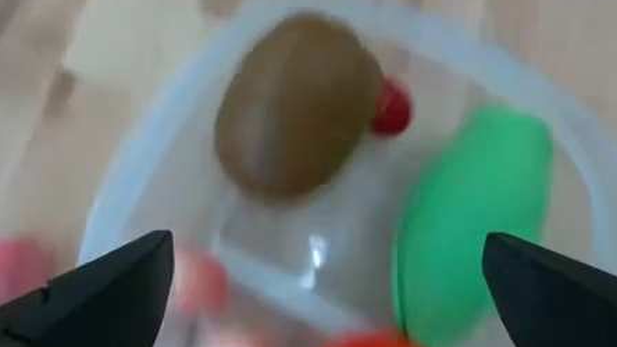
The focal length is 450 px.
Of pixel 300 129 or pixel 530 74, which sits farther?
pixel 530 74

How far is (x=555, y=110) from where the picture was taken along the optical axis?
210mm

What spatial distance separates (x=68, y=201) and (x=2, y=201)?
0.078 ft

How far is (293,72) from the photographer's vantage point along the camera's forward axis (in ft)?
0.45

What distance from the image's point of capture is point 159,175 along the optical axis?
17.4cm

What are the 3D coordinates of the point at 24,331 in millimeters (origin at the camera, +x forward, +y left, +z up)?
(58, 38, -21)

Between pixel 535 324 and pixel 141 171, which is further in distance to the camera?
pixel 141 171

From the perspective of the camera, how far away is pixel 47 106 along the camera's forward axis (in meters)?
0.17

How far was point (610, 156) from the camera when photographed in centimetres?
21.2

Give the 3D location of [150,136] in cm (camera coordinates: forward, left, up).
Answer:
(17.6, 6.3, 1.5)

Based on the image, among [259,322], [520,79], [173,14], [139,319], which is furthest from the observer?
[520,79]

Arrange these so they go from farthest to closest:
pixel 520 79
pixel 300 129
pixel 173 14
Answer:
1. pixel 520 79
2. pixel 173 14
3. pixel 300 129

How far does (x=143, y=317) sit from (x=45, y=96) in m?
0.12

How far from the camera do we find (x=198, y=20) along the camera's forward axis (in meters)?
0.19

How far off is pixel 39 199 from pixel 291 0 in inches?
5.16

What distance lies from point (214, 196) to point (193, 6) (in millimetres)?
82

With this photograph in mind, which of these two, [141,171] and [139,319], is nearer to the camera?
[139,319]

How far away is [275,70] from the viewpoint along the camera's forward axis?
0.14 meters

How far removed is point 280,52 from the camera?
13.8 cm

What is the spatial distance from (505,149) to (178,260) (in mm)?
117

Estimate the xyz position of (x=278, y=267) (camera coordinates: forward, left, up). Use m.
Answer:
(0.169, 0.012, -0.035)

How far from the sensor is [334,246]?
176 millimetres

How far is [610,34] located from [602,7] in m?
0.01
